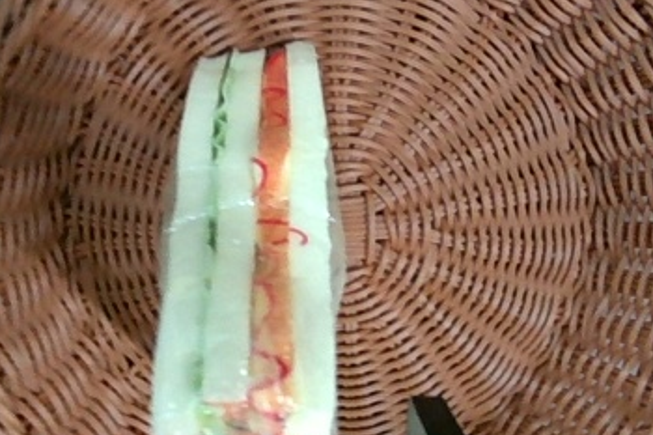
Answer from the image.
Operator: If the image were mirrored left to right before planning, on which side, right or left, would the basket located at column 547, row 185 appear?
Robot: Left.
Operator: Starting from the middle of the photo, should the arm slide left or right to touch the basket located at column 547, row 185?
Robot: Right.
